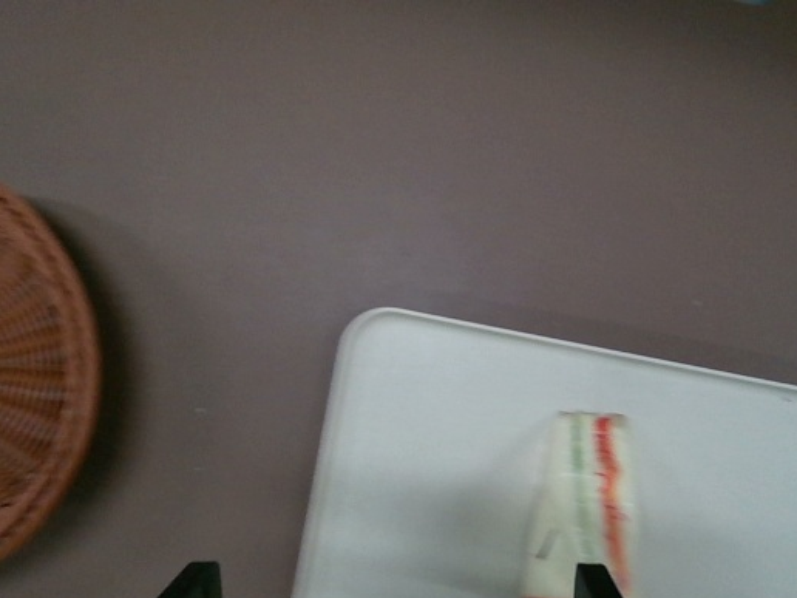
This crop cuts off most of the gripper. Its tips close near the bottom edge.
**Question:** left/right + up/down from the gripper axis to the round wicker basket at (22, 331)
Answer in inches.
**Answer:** Move the gripper 11.4 inches to the left and 1.7 inches up.

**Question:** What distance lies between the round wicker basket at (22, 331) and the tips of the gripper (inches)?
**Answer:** It measures 15.7 inches.

